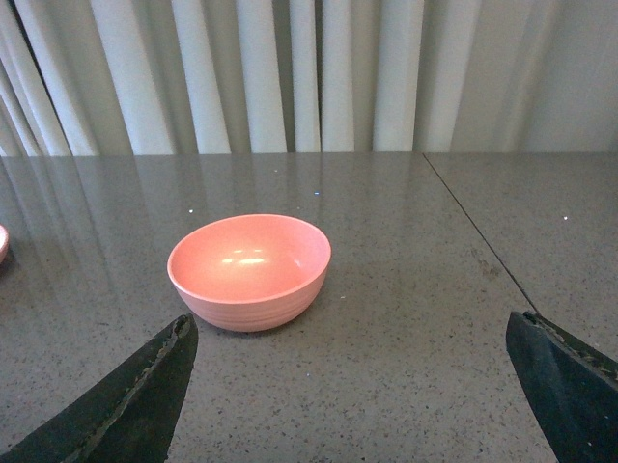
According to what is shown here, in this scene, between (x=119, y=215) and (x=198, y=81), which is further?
(x=198, y=81)

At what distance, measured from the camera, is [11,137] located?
73.4 centimetres

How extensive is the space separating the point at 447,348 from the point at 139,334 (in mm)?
252

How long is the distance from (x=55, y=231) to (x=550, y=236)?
0.602 m

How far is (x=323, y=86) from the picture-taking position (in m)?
0.663

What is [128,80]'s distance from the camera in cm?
65.3

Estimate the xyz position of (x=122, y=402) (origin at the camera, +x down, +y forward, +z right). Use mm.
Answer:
(30, 68, -34)

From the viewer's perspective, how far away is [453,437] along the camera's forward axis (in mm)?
237

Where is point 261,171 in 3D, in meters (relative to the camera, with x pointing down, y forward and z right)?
(-0.108, 0.641, -0.080)

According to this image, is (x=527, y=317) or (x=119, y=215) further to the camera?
(x=119, y=215)

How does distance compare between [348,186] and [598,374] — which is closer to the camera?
[598,374]

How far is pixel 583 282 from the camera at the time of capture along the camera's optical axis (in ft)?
1.217

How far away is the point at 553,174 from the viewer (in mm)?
614

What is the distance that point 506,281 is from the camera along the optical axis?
0.374 metres

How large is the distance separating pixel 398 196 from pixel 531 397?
1.554ft

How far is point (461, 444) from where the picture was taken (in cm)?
23.4

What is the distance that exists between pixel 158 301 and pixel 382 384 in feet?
0.711
